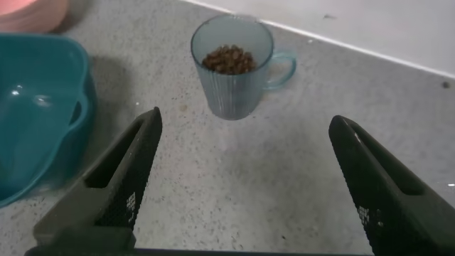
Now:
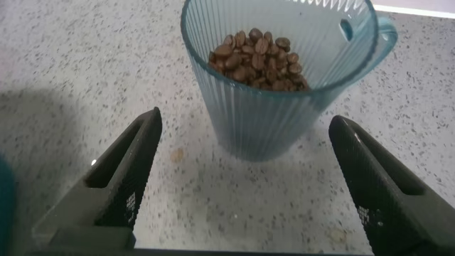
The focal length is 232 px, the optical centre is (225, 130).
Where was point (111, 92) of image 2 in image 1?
[154, 66]
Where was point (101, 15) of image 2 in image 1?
[155, 17]
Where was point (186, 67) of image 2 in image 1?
hidden
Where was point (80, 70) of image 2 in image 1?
[138, 50]
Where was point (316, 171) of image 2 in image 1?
[259, 131]
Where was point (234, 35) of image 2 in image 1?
[222, 46]
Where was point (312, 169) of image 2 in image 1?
[257, 130]
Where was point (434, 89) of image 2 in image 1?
[351, 100]
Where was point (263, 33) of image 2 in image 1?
[238, 48]
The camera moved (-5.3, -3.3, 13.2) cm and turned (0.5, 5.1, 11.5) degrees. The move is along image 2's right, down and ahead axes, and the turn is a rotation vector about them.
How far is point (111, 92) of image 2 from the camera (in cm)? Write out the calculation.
Same point in image 1: (154, 66)
Lens distortion: small
With the camera's turn undone = (154, 66) rotated by (-0.5, -5.1, -11.5) degrees = (119, 84)
Parallax in x = 119 - 111 = 8 px, too small to triangulate
Depth ~ 21.3 cm
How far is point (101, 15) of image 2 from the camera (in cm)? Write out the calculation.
Same point in image 1: (155, 17)
Lens distortion: small
With the camera's turn undone = (155, 17) rotated by (-0.5, -5.1, -11.5) degrees = (110, 34)
Parallax in y = 34 - 15 = 19 px
Pixels from centre = 34 - 130 = -96 px
Depth = (focal length * move down - pixels from centre * move ahead) / parallax = (232 * (-3.3) - (-96) * 13.2) / 19 = (-765.6 - (-1267.2)) / 19 = 501.6 / 19 = 26.4 cm
